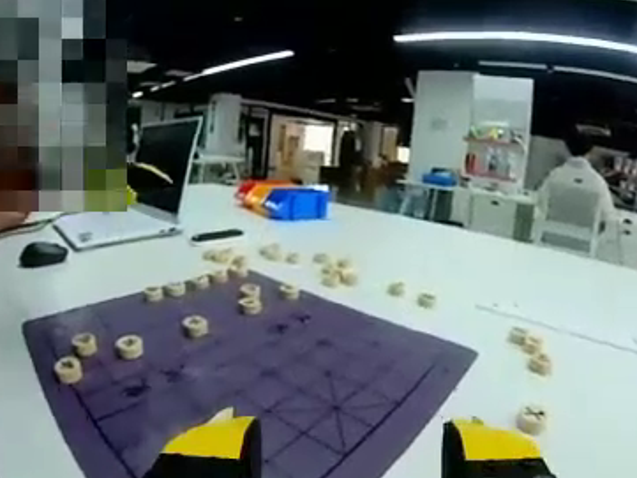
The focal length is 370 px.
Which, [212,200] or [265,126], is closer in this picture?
[212,200]

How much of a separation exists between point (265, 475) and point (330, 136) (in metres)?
5.413

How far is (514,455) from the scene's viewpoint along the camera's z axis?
73 mm

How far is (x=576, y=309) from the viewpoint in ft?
1.590

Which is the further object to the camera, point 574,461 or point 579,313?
point 579,313

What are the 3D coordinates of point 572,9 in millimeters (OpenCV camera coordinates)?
(2104, -2012, 2167)

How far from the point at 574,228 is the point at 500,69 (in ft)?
10.818

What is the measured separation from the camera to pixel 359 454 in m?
0.224

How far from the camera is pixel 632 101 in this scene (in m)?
3.750

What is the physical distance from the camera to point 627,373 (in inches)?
11.66

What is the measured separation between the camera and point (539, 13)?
2455mm

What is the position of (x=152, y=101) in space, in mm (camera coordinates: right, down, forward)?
(-2735, -2234, 5345)

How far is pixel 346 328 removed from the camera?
415mm

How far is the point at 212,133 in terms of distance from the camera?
5291 mm

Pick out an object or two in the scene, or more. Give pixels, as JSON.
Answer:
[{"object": "laptop", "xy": [157, 177]}]

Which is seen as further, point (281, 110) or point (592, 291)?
point (281, 110)

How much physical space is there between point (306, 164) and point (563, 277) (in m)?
4.954

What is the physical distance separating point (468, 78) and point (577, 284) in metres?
4.862
